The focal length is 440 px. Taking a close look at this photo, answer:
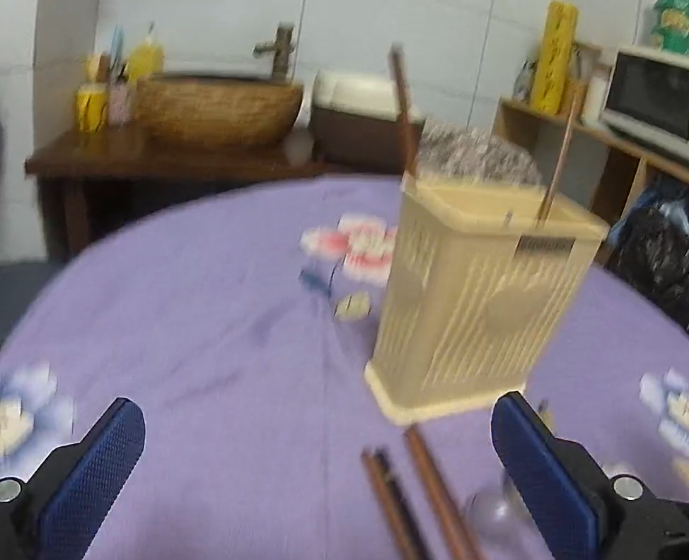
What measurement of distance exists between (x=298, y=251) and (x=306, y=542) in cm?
33.6

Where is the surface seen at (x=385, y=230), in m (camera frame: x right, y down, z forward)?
(0.055, -0.067, 0.584)

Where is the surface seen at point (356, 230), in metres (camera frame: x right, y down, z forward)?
(0.015, -0.064, 0.567)

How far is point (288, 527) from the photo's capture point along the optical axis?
0.212 meters

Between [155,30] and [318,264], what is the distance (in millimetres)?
982

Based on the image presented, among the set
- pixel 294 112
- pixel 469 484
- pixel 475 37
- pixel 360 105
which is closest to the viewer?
pixel 469 484

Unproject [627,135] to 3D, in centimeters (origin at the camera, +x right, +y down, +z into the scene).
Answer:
(76.3, -38.0, 93.4)

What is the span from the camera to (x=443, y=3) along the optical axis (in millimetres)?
1124

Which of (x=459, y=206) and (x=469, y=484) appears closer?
(x=469, y=484)

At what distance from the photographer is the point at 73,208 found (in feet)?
2.518

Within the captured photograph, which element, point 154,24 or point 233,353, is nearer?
point 233,353

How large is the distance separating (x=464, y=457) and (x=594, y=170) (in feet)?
3.925

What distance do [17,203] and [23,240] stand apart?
0.095 m

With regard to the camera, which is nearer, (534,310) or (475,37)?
(534,310)

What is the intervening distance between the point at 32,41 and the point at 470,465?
98.5 centimetres

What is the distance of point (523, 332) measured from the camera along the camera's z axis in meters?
0.289

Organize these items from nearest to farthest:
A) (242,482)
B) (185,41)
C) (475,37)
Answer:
(242,482), (185,41), (475,37)

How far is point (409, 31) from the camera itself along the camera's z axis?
1154 mm

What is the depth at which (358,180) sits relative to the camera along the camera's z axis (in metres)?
0.663

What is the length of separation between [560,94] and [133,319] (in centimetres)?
130.4

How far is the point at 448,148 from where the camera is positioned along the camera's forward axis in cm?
93.0

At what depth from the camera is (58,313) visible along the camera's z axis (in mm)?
316

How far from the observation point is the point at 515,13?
117.6 centimetres
